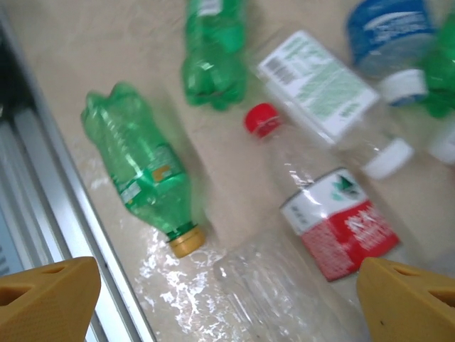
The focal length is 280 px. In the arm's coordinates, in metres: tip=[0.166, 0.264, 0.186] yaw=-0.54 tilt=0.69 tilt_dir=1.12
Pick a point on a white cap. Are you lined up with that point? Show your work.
White cap: at (399, 152)
Spot straight below the gripper: (243, 245)
Gap right in the image: about 0.127 m
Gap up in the image: about 0.075 m
Image right, in the arm's axes = (cos(yaw), sin(yaw)) = (cos(-0.54), sin(-0.54)) = (0.858, -0.514)
Image up, in the arm's axes = (-sin(yaw), cos(yaw)) = (0.514, 0.858)
Move = gap right * image right + gap up * image up = 0.127 * (0.858, -0.514) + 0.075 * (0.514, 0.858) = (0.148, -0.001) m
Target = tip + move = (0.166, 0.264) + (0.148, -0.001) = (0.314, 0.263) m
Distance to move = sqrt(0.148^2 + (-0.001)^2) = 0.148 m
Lined up (within 0.02 m)? 0.148 >= 0.02, so no
